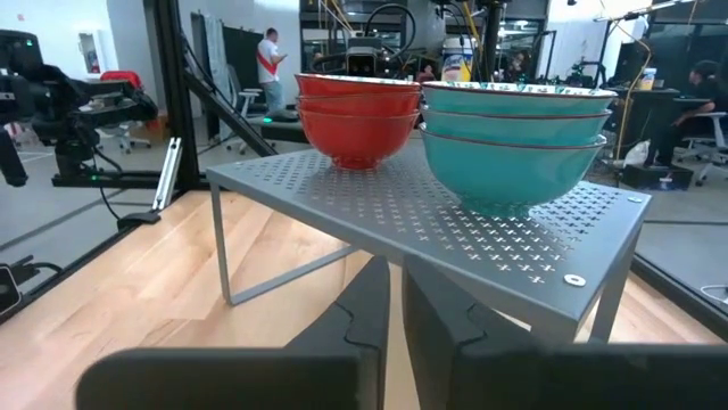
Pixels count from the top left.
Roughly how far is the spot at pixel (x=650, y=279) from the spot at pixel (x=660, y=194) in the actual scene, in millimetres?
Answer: 4116 mm
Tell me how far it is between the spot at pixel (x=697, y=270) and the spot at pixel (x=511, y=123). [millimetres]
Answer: 2824 mm
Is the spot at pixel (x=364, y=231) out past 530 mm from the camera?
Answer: nope
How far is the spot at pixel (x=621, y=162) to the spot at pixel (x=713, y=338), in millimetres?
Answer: 4589 mm
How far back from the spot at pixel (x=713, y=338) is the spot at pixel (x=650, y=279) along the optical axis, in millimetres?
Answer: 94 mm
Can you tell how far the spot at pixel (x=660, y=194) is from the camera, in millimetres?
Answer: 3634 mm
